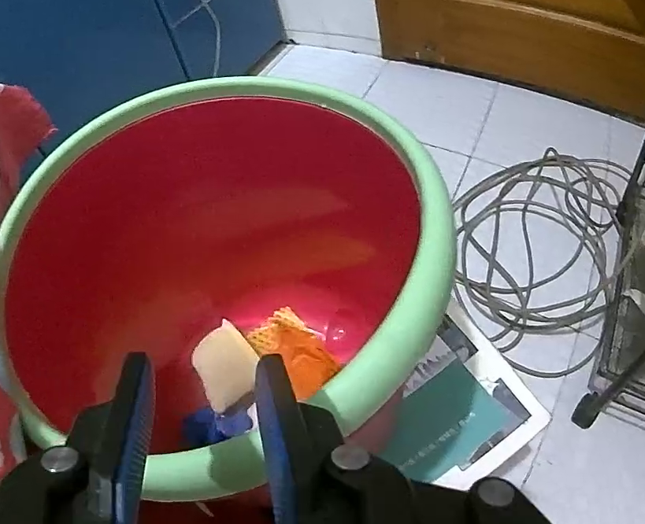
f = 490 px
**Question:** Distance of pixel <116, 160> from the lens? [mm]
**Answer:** Approx. 292 mm.

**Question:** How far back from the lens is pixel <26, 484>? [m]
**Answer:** Approx. 0.061 m.

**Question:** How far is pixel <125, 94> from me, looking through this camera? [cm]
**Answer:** Approx. 86.5 cm.

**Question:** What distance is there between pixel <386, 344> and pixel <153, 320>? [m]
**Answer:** Approx. 0.275 m.

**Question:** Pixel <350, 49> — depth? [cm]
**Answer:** Approx. 122.7 cm.

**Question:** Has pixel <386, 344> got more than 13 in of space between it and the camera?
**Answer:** Nope.

